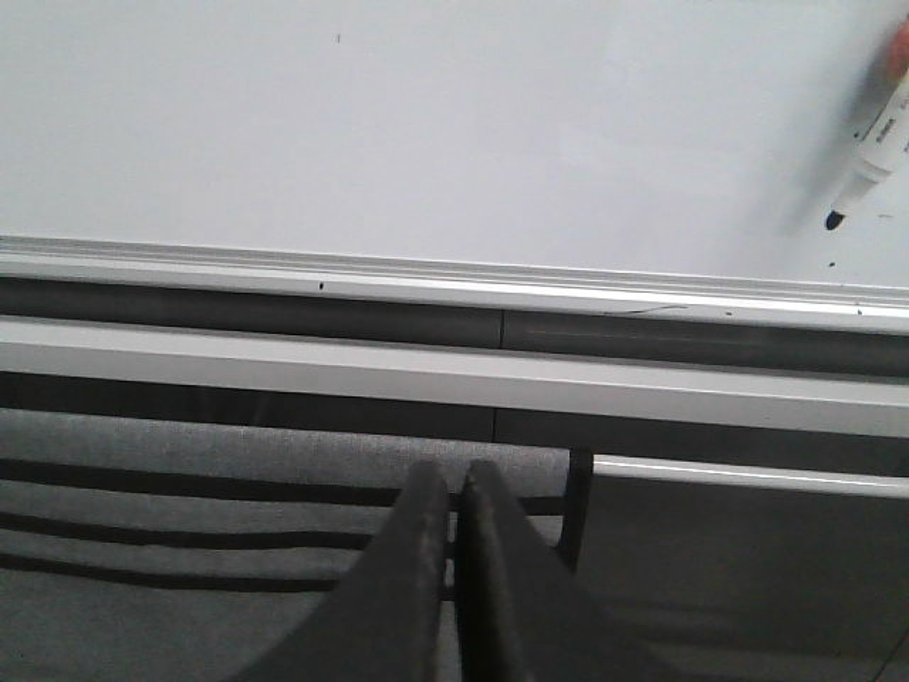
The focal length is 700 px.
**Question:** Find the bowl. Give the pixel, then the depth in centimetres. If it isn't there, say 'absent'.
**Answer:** absent

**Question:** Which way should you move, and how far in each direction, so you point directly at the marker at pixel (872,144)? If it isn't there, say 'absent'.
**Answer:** 14.2 centimeters to the right / 4.2 centimeters up.

